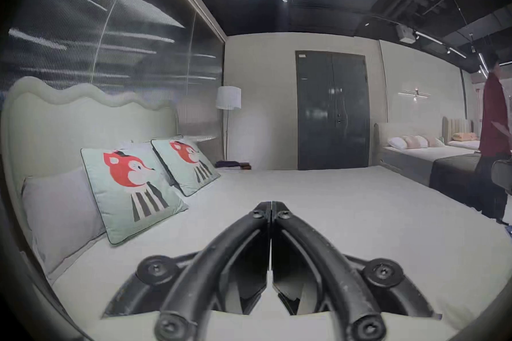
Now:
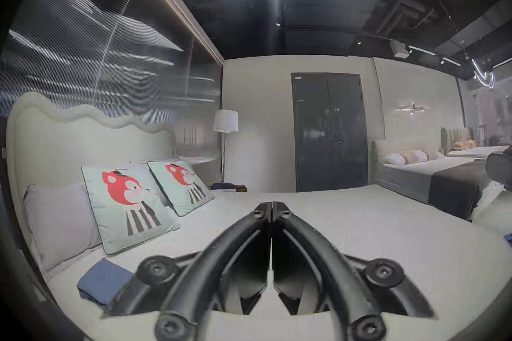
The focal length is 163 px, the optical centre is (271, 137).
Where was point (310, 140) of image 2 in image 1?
[313, 119]
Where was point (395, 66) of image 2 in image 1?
[400, 51]
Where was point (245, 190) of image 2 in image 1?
[249, 167]
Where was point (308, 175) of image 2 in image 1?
[310, 154]
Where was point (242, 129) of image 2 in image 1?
[245, 106]
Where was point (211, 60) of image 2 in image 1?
[214, 36]
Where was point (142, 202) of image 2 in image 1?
[147, 183]
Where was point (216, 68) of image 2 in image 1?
[219, 44]
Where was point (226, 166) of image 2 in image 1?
[229, 143]
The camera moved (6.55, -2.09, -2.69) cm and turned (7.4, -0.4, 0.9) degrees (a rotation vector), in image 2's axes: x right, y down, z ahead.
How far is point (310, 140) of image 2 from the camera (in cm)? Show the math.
In image 1: (313, 119)
Lens distortion: small
Corrected for the turn = (313, 119) rotated by (-7.4, 0.4, -0.9) degrees = (314, 139)
Parallax in x = 314 - 310 = 4 px, too small to triangulate
Depth ≈ 291.3 cm
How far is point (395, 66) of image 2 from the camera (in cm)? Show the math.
In image 1: (400, 51)
Lens distortion: too large to triangulate
Depth ≈ 282.1 cm
